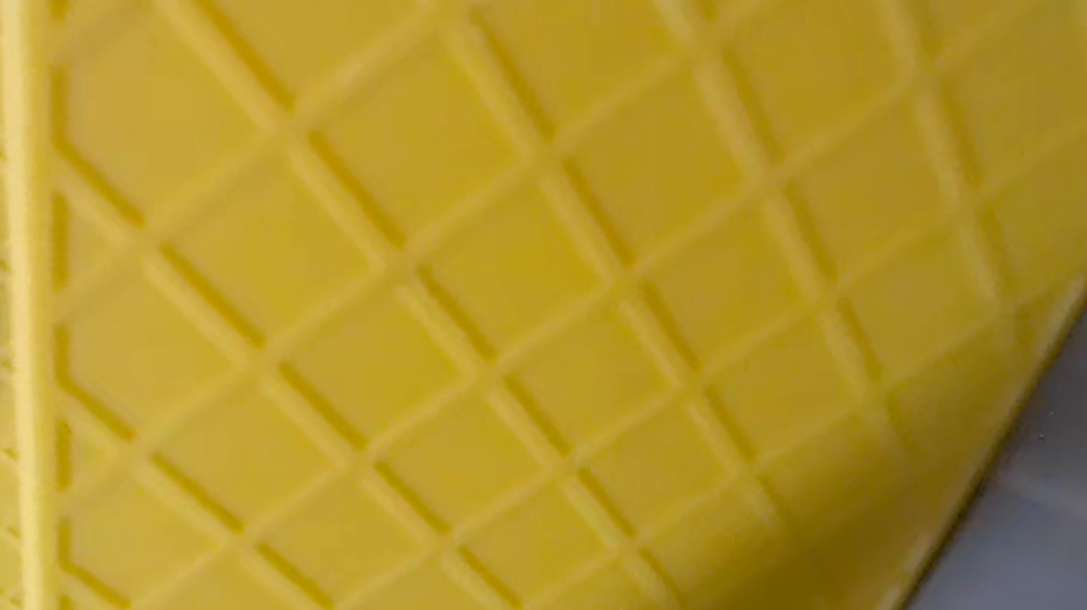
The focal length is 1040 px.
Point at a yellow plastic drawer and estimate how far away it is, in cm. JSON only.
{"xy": [615, 73], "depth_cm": 5.8}
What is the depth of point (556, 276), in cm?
6.5
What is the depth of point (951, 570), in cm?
8.8
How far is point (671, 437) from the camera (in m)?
0.073
